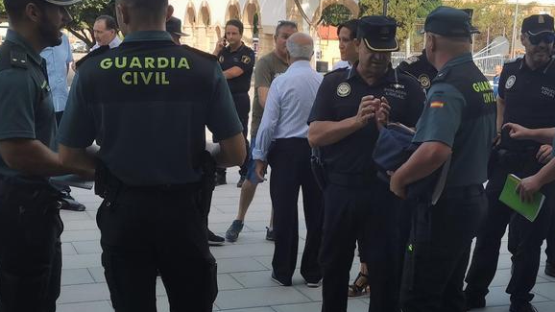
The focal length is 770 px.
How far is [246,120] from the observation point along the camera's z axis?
29.3 feet

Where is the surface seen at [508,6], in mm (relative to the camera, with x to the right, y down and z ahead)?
(23483, -15231, 77667)

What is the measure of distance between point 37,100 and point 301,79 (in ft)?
9.27

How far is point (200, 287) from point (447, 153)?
1.24 meters

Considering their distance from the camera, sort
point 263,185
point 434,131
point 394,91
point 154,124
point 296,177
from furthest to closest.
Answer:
point 263,185
point 296,177
point 394,91
point 434,131
point 154,124

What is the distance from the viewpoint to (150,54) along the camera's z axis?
2.86 meters

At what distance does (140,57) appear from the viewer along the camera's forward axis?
9.34ft

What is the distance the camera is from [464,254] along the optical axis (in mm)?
3644

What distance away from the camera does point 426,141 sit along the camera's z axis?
339 cm

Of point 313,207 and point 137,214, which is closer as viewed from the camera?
point 137,214

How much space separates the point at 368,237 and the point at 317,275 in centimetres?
159

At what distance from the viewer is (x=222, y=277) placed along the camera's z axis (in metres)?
5.90

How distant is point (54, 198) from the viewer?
130 inches

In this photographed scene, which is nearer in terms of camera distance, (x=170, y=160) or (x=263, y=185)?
(x=170, y=160)

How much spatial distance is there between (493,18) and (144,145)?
7519 centimetres

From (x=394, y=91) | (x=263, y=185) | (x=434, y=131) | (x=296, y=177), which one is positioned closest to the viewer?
(x=434, y=131)

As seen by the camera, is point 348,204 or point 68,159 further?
point 348,204

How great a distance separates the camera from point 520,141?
17.2 ft

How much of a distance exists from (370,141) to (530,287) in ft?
6.17

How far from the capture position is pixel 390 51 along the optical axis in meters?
4.07

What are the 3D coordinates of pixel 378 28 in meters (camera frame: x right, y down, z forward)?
(0.54, -0.68, 4.07)

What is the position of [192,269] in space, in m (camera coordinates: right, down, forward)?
(-0.33, 0.44, 2.98)

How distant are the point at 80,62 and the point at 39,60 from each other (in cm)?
40
